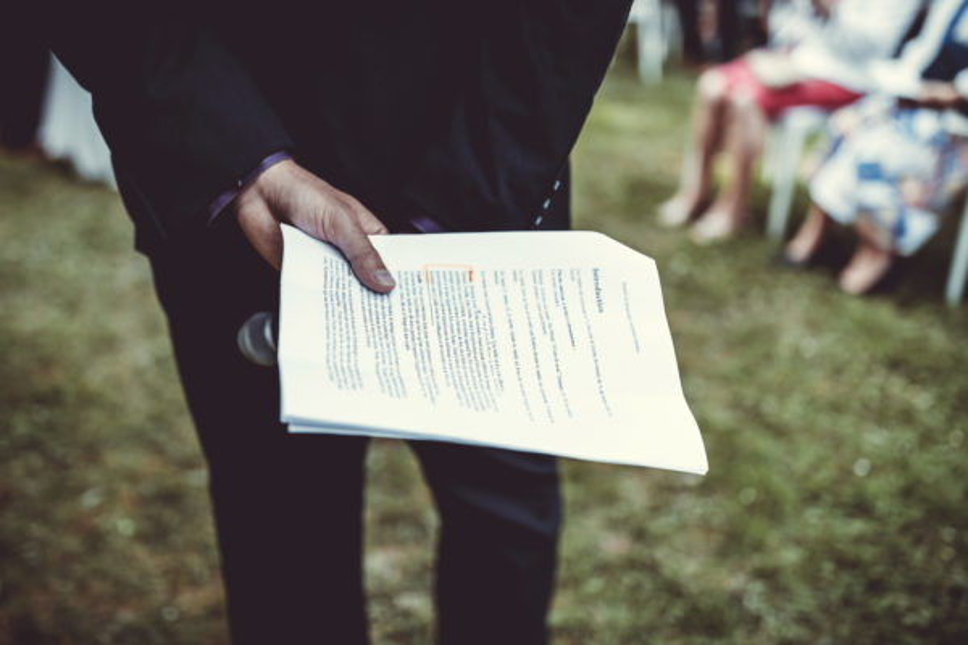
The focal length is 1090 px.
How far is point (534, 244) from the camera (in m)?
0.857
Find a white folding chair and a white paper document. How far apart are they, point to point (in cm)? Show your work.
White folding chair: pixel (788, 162), depth ≈ 283.4 cm
White paper document: pixel (489, 347), depth ≈ 82.4 cm
Gap in the image plane ≈ 89.9 cm
Depth gap = 283.4 - 82.4 = 201.0 cm
Straight-line distance = √(gap in the image plane² + depth gap²) = √(89.9² + 201.0²) = 220.2 cm
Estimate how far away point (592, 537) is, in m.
1.630
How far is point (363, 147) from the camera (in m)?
0.900
